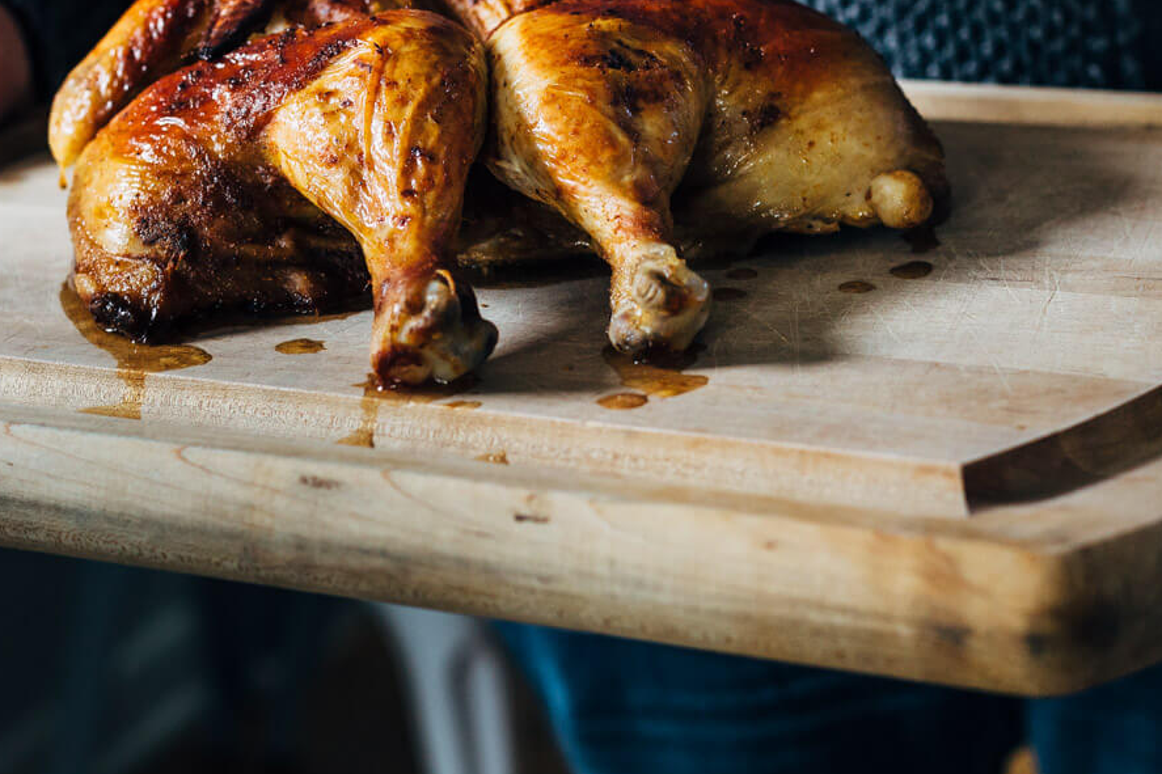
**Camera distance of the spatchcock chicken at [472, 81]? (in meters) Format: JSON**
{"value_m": 0.662}

